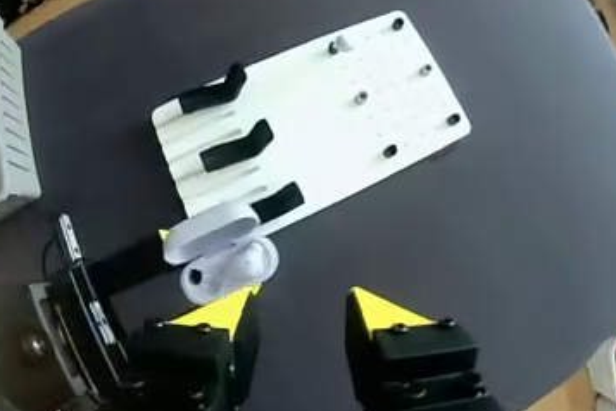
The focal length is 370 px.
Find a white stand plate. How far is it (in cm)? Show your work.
Location: (332, 139)
Endpoints: (277, 53), (342, 199)
Span in pixels = √((342 − 277)² + (199 − 53)²) = 160 px
Physical span ≈ 16.0 cm
Distance = focal length × physical span / span in pixels = 370 × 16.0 / 160 = 37.0 cm
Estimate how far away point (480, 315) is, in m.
0.33
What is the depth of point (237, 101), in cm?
34.9
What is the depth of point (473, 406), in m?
0.06
